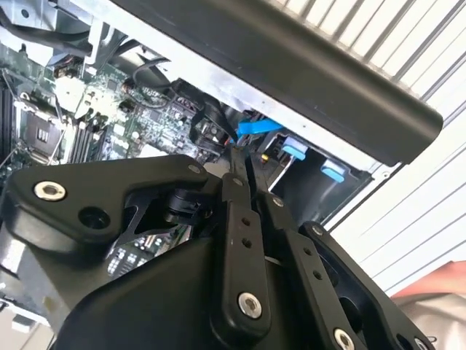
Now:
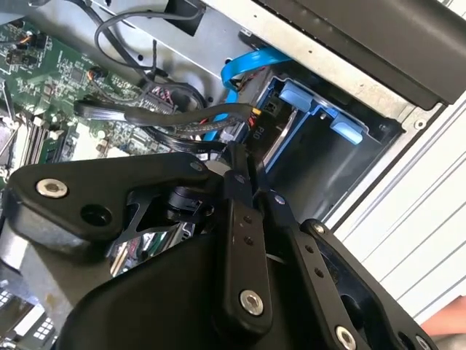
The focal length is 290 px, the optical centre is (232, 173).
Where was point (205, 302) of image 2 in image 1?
on the gripper
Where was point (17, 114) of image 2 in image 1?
[64, 117]
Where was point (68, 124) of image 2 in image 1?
[106, 124]
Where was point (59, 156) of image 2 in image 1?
[100, 150]
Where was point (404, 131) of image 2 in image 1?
[374, 179]
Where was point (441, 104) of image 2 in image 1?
[400, 163]
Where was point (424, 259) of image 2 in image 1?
[412, 237]
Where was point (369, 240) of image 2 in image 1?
[365, 220]
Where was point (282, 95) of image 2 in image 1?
[284, 148]
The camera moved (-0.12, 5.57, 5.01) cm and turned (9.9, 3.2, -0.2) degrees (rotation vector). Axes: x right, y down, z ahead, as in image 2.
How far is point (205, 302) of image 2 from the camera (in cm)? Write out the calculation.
In image 1: it moves with the camera, so can't triangulate
Estimated depth: about 6.9 cm
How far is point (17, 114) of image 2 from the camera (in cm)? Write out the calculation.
In image 1: (64, 117)
Lens distortion: small
Without the rotation = (64, 117) rotated by (-9.9, -3.2, 0.2) degrees = (45, 166)
Shift in y = 166 - 114 = 52 px
Pixels from centre = 166 - 173 = -7 px
Depth = (focal length * move down - pixels from centre * move ahead) / shift = (290 * 5.57 - (-7) * 5.01) / 52 = (1615.3 - (-35.07)) / 52 = 1650.37 / 52 = 31.7 cm
